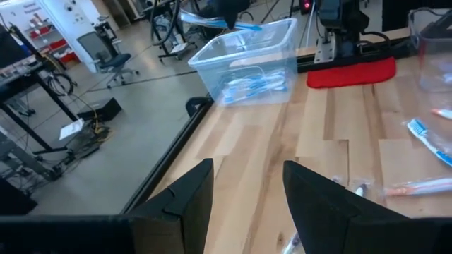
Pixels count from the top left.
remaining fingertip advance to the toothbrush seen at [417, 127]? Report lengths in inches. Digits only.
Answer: 9.6
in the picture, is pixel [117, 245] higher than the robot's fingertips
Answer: No
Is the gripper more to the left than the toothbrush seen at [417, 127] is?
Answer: Yes
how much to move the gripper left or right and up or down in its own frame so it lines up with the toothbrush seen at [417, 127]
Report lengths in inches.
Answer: 11.4 right / 2.5 down
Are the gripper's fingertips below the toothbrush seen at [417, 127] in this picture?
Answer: Yes
